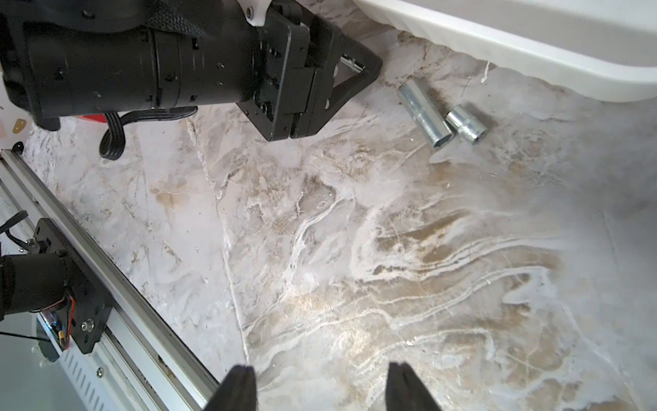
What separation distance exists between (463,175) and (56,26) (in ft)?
0.751

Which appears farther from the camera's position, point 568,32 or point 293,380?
point 293,380

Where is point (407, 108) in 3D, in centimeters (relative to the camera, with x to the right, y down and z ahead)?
(5.5, -6.5, 24.6)

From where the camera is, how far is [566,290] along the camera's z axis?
20.6cm

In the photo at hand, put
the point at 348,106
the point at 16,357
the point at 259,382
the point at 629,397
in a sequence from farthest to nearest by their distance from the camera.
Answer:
the point at 16,357 > the point at 259,382 > the point at 348,106 > the point at 629,397

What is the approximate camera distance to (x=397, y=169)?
0.258m

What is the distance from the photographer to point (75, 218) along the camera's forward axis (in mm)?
464

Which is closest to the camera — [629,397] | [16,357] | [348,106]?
[629,397]

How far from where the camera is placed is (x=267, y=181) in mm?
314

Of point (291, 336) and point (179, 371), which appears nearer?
point (291, 336)

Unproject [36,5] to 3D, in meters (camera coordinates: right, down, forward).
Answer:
(-0.105, -0.067, 0.120)

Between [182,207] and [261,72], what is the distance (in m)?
0.218

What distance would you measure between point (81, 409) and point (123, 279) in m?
0.149

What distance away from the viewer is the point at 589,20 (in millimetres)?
205

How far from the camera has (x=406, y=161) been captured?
255 mm

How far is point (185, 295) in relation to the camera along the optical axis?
1.158ft

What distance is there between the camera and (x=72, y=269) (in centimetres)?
43.6

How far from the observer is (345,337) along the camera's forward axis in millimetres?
269

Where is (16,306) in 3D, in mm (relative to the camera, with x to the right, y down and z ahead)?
(-350, 104, 392)

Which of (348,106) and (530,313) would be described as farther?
(348,106)

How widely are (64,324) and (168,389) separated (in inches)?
7.56

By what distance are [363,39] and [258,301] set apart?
0.224m

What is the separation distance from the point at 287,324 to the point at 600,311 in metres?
0.210
